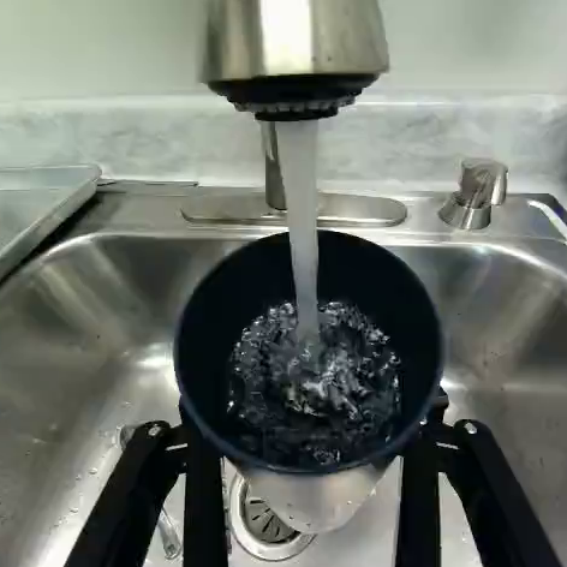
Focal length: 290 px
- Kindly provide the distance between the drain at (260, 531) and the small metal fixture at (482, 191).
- Roughly 0.417 m.
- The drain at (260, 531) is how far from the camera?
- Close to 0.303 m.
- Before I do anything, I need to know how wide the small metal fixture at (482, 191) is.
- The small metal fixture at (482, 191): about 0.042 m.
